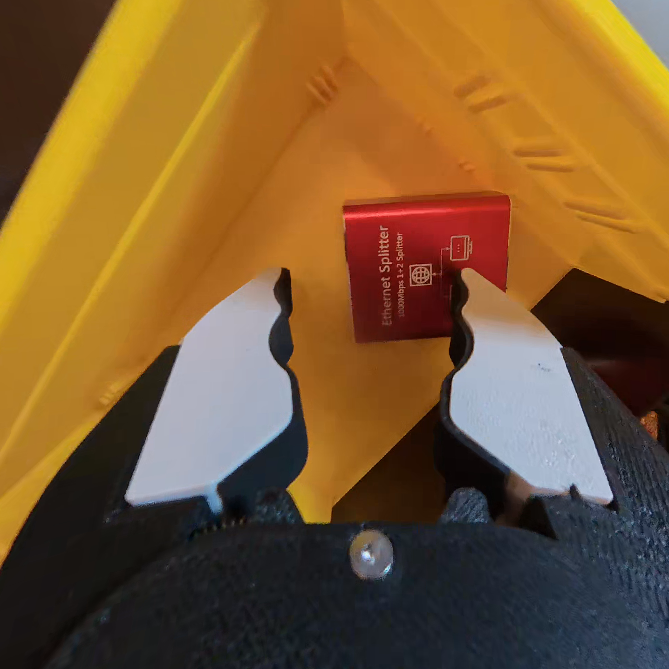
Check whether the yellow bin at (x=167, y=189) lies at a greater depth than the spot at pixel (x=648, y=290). No.
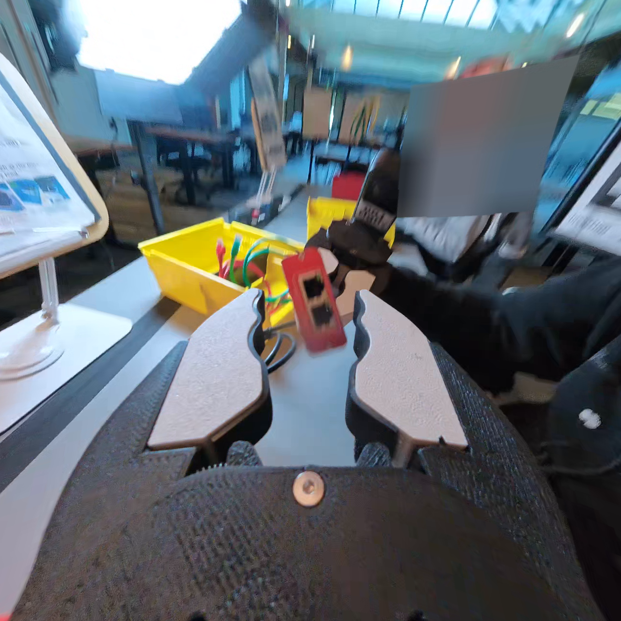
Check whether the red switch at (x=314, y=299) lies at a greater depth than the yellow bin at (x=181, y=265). No.
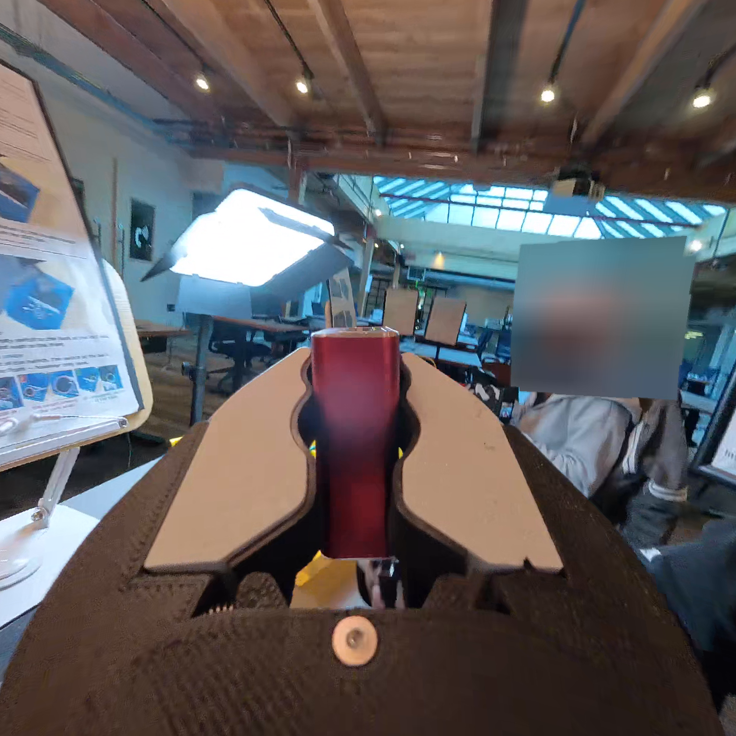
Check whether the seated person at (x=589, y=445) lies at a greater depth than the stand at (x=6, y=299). Yes.
